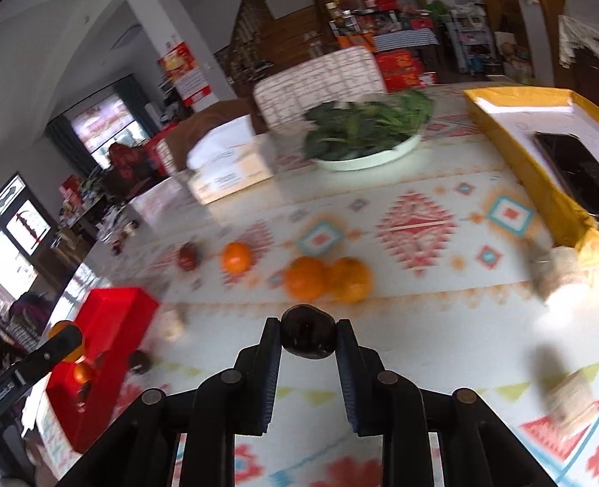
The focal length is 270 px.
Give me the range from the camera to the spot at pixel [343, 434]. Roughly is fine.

13 cm.

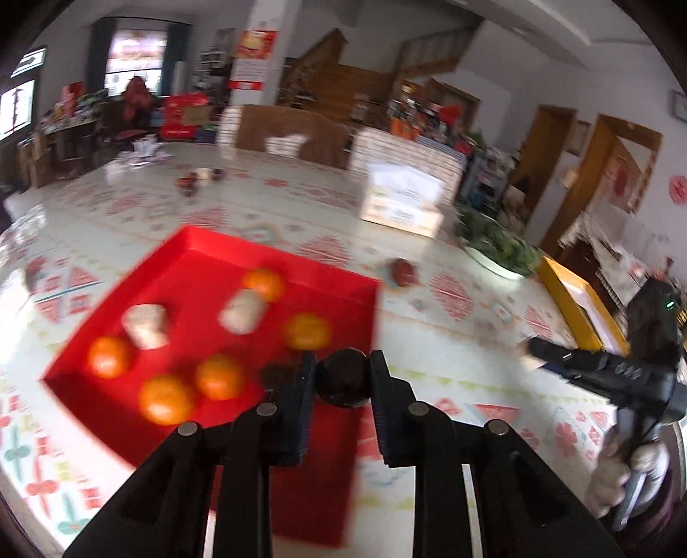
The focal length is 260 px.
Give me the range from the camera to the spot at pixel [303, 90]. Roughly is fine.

299 cm.

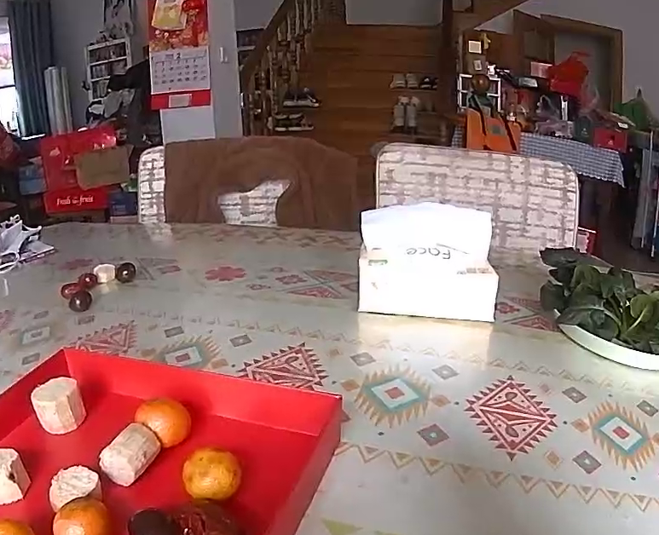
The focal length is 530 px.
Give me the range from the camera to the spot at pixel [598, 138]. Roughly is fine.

265 cm.

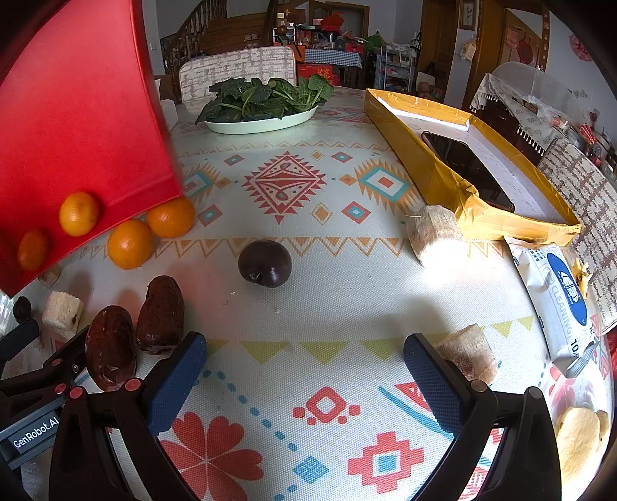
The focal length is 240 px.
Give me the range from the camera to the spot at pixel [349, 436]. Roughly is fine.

9 cm.

